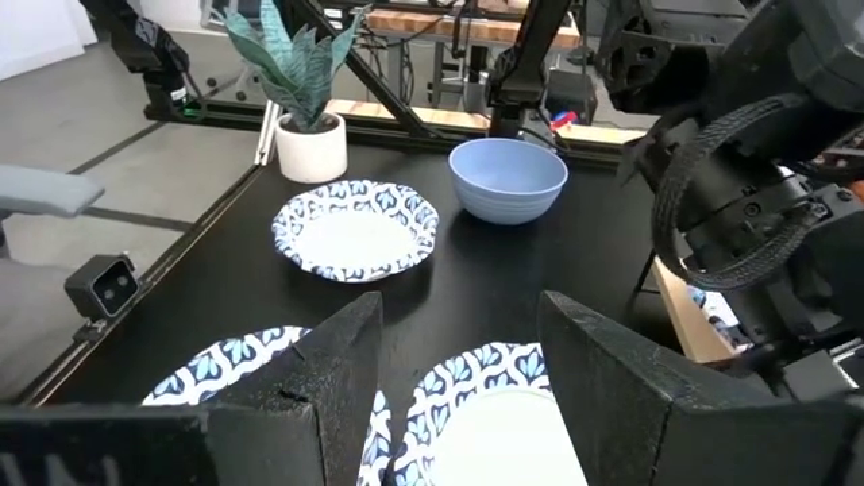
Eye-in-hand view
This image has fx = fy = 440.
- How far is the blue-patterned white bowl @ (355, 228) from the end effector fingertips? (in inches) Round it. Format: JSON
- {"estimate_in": 18}
